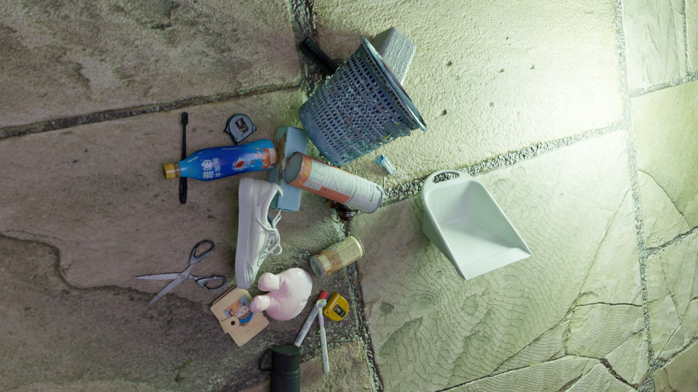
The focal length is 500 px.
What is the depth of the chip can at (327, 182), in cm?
103.3
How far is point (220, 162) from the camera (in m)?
0.953
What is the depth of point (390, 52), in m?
1.100
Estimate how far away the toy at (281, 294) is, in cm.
105.9
